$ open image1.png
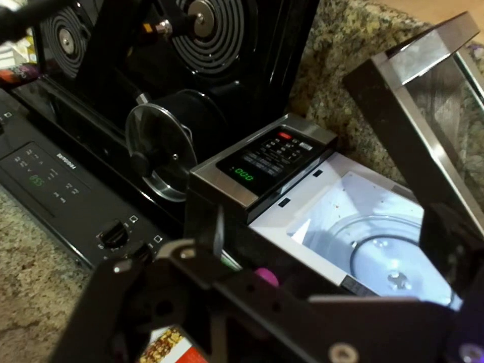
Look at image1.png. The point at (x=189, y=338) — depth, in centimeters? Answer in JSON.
{"estimate_cm": 11.4}
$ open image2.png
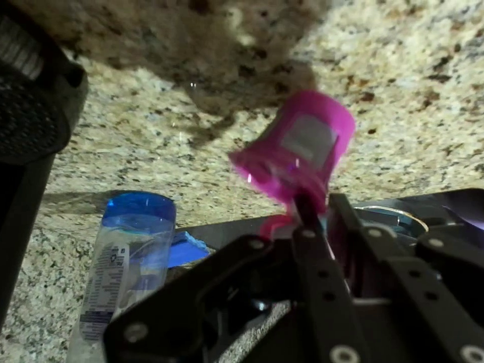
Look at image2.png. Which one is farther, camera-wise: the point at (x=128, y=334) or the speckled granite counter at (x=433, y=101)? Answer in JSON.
{"estimate": "speckled granite counter at (x=433, y=101)"}
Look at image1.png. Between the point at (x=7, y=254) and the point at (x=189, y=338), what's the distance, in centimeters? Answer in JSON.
{"estimate_cm": 79.0}
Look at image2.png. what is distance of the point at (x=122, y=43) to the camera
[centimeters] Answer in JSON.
{"estimate_cm": 17.3}
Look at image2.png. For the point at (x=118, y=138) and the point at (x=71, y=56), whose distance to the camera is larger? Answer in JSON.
{"estimate": "point at (x=118, y=138)"}
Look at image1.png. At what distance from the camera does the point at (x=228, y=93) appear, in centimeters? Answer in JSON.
{"estimate_cm": 70.1}
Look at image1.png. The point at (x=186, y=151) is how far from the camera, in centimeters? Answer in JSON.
{"estimate_cm": 70.1}
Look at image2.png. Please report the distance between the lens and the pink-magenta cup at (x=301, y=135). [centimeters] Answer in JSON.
{"estimate_cm": 16.2}
